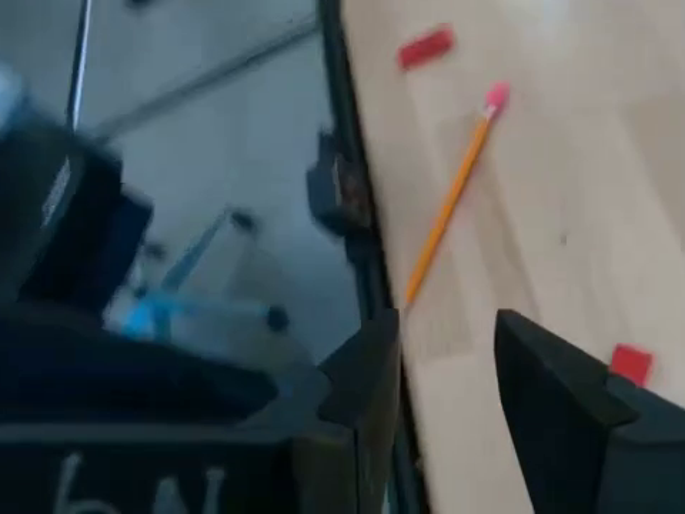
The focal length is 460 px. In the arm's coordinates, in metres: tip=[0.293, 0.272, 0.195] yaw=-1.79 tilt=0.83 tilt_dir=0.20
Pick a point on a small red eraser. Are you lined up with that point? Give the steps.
Small red eraser: at (630, 363)
Spot straight below the gripper: (559, 400)
Gap right in the image ≈ 0.043 m
Gap up in the image ≈ 0.020 m
Image right, in the arm's axes = (cos(yaw), sin(yaw)) = (cos(-1.79), sin(-1.79)) = (-0.217, -0.976)
Image up, in the arm's axes = (-sin(yaw), cos(yaw)) = (0.976, -0.217)
Move = gap right × image right + gap up × image up = 0.043 × (-0.217, -0.976) + 0.020 × (0.976, -0.217) = (0.010, -0.046) m
Target = tip + move = (0.293, 0.272) + (0.010, -0.046) = (0.303, 0.226) m
Length of the move = √(0.010² + (-0.046)²) = 0.047 m
Lined up (within 0.02 m)? 0.047 ≥ 0.02, so no
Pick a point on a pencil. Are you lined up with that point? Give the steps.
Pencil: at (497, 97)
Spot straight below the gripper: (559, 400)
Gap right in the image ≈ -0.019 m
Gap up in the image ≈ 0.229 m
Image right, in the arm's axes = (cos(yaw), sin(yaw)) = (cos(-1.79), sin(-1.79)) = (-0.217, -0.976)
Image up, in the arm's axes = (-sin(yaw), cos(yaw)) = (0.976, -0.217)
Move = gap right × image right + gap up × image up = -0.019 × (-0.217, -0.976) + 0.229 × (0.976, -0.217) = (0.228, -0.031) m
Target = tip + move = (0.293, 0.272) + (0.228, -0.031) = (0.521, 0.241) m
Length of the move = √(0.228² + (-0.031)²) = 0.230 m
Lined up (within 0.02 m)? 0.230 ≥ 0.02, so no
